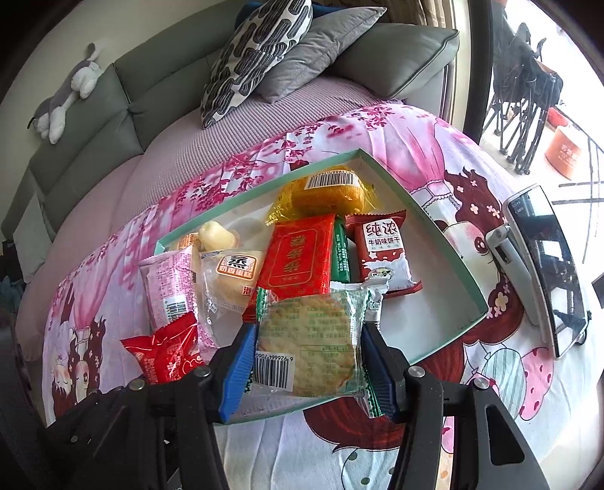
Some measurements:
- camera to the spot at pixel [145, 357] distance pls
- 121 millimeters
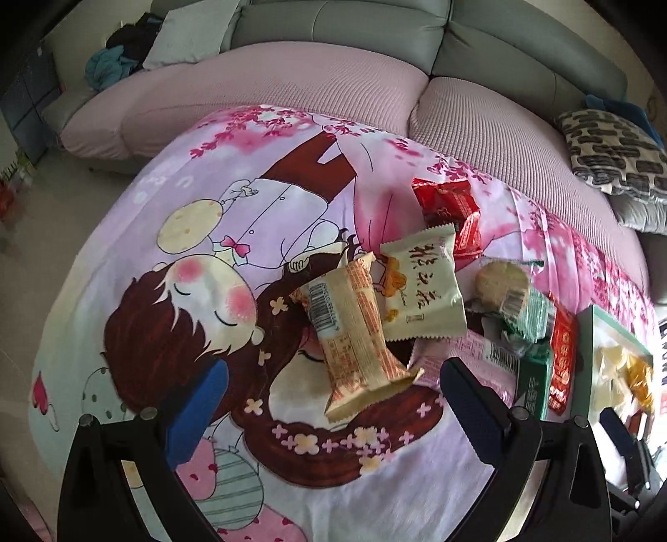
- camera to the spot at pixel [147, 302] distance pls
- 172 millimeters
